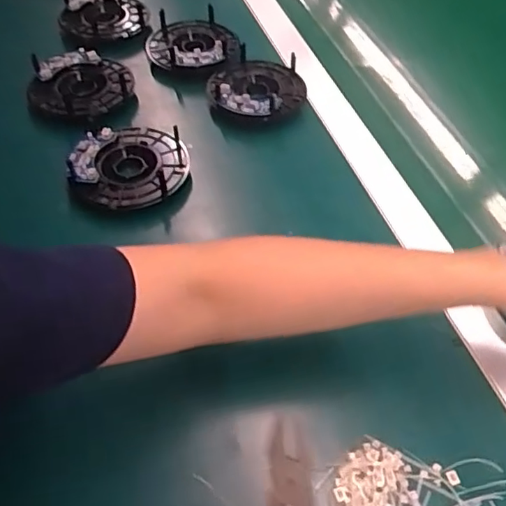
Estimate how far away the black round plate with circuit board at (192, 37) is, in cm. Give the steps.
Edge pixels: (145, 42), (240, 42)
Physical size ≈ 10.8 cm
Size in the image = 240 − 145 = 95 px
Focal length ≈ 540 px
Depth = focal length × physical size ÷ size in the image = 540 × 10.8 ÷ 95 = 61.4 cm
